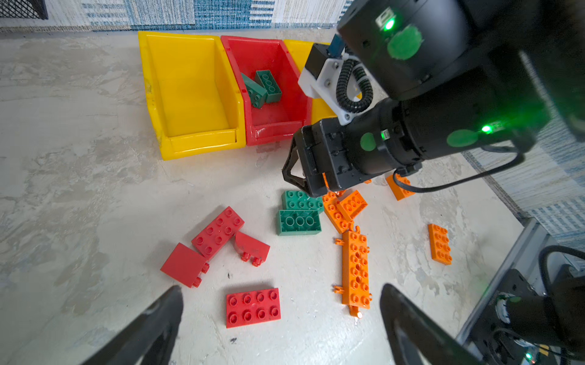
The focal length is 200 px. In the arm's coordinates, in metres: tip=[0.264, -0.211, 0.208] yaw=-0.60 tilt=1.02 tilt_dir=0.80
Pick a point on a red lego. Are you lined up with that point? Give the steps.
Red lego: pixel (253, 307)
Going straight down, the gripper lands at: (237, 300)
Offset right in the image ≈ 0.019 m
Offset up in the image ≈ -0.006 m
Image right, in the arm's axes = (cos(yaw), sin(yaw)) = (cos(-0.60), sin(-0.60)) = (0.825, -0.565)
Image up, in the arm's axes = (-sin(yaw), cos(yaw)) = (0.565, 0.825)
Move = offset right · image right + offset up · image up = 0.019 · (0.825, -0.565) + (-0.006) · (0.565, 0.825) = (0.012, -0.016) m
Goal = tip + move = (0.264, -0.211) + (0.012, -0.016) = (0.276, -0.227) m
Length of the move = √(0.012² + (-0.016)²) = 0.02000 m
Lined up (within 0.02 m)? 0.02000 ≥ 0.02, so no
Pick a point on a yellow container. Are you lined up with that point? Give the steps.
Yellow container: pixel (189, 94)
Going straight down, the gripper lands at: (237, 300)
Offset right in the image ≈ -0.114 m
Offset up in the image ≈ 0.303 m
Image right, in the arm's axes = (cos(yaw), sin(yaw)) = (cos(-0.60), sin(-0.60)) = (0.825, -0.565)
Image up, in the arm's axes = (-sin(yaw), cos(yaw)) = (0.565, 0.825)
Move = offset right · image right + offset up · image up = -0.114 · (0.825, -0.565) + 0.303 · (0.565, 0.825) = (0.077, 0.314) m
Goal = tip + move = (0.264, -0.211) + (0.077, 0.314) = (0.341, 0.103) m
Length of the move = √(0.077² + 0.314²) = 0.323 m
Lined up (within 0.02 m)? 0.323 ≥ 0.02, so no
